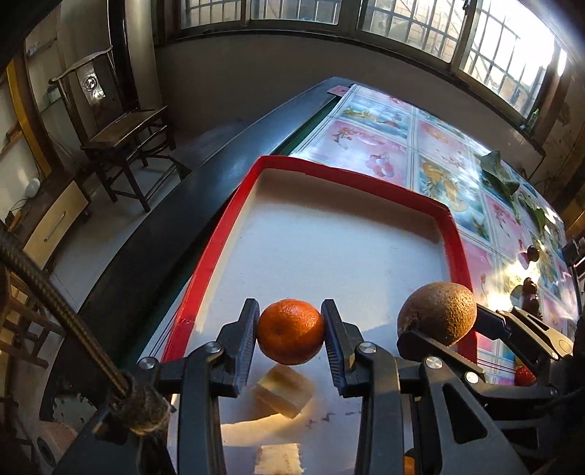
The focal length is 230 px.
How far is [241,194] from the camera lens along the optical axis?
0.567 feet

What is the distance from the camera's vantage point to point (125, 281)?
0.144 metres

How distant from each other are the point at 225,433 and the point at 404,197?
0.787ft

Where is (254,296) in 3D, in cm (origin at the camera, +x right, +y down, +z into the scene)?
(-2.4, 3.4, 14.9)

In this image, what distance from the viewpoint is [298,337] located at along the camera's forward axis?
93mm

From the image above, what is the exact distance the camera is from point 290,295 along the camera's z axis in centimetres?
15.2

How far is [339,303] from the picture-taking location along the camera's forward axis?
152 millimetres

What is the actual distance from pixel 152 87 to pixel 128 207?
87.5 cm

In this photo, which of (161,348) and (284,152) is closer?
(161,348)

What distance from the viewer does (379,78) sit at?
2.726 ft

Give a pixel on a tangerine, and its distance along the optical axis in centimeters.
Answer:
(291,331), 9.3 centimeters

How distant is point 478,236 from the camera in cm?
20.9

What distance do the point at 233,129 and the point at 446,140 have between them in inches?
29.03

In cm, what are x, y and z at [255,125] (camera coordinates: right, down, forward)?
(-4.8, -16.8, 27.7)

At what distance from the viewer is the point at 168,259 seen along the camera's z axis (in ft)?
0.518

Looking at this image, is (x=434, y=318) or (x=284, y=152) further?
(x=284, y=152)

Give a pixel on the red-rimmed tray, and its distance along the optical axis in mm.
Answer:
(216,241), 147 mm

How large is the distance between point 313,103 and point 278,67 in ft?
3.164
